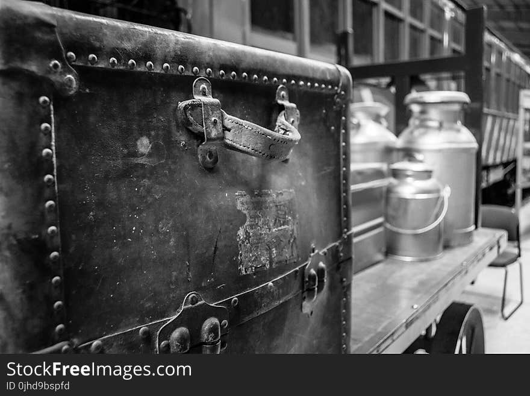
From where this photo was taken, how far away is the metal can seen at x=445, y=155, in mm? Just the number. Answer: 2437
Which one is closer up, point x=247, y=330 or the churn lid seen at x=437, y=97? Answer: point x=247, y=330
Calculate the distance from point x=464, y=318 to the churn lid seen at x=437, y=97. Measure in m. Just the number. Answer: 0.863
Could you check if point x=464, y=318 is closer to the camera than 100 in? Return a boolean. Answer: True
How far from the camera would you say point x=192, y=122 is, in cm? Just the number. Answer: 111.1
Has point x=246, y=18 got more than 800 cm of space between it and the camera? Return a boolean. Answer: False
